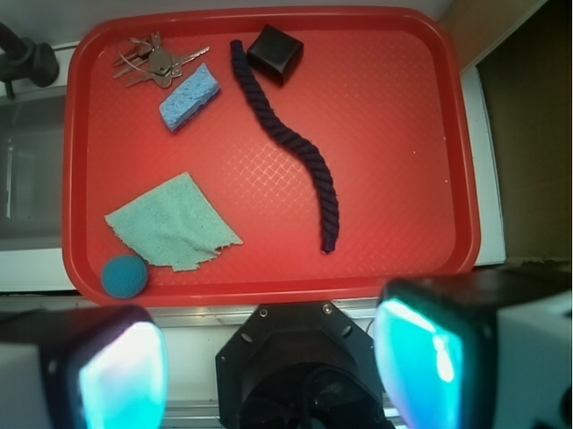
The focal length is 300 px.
Where along the depth axis is the tray seen at (394, 134), counting from the camera?
About 12 in

Is pixel (159, 66) out past 5 in from the camera?
Yes

Let me know the depth of the sponge seen at (189, 96).
About 12 in

